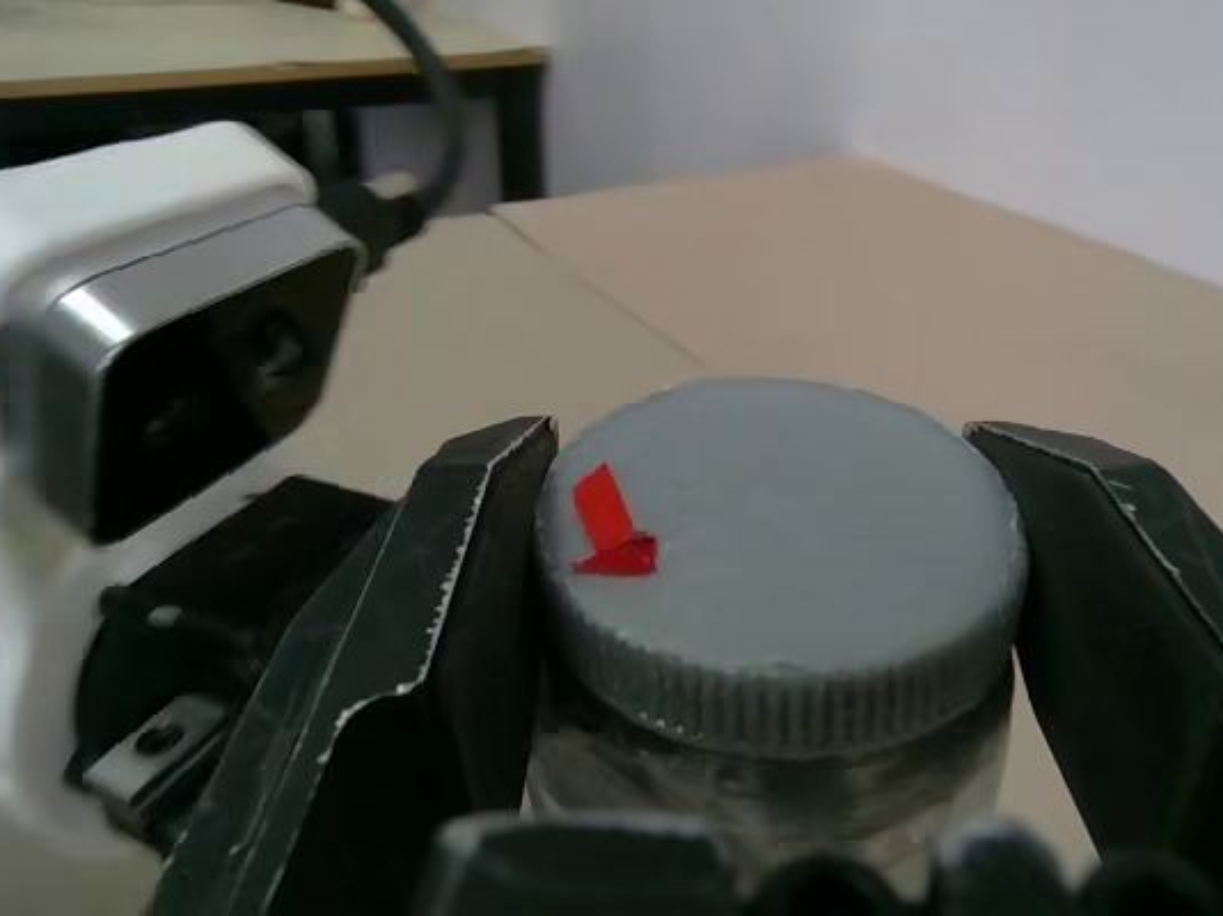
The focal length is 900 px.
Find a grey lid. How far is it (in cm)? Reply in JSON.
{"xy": [825, 612], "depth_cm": 7.3}
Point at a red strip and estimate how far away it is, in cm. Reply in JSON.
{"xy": [626, 550], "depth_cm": 7.9}
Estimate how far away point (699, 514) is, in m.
0.083
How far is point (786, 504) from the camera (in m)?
0.084
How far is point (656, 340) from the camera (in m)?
0.560
